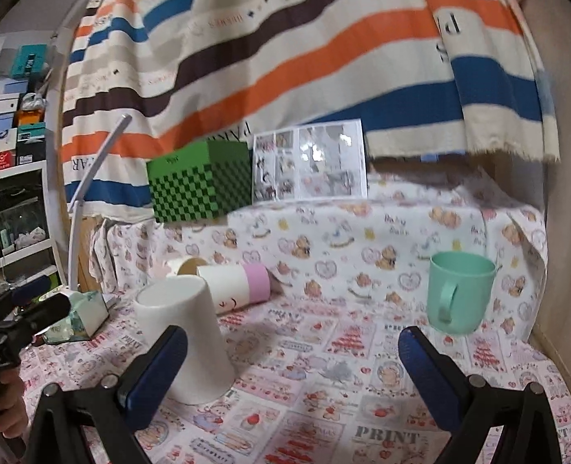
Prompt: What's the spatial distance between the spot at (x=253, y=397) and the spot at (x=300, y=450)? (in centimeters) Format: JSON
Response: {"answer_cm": 7.6}

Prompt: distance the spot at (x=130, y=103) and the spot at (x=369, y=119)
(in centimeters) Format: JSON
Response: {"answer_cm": 53.8}

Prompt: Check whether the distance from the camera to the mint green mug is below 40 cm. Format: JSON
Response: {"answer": true}

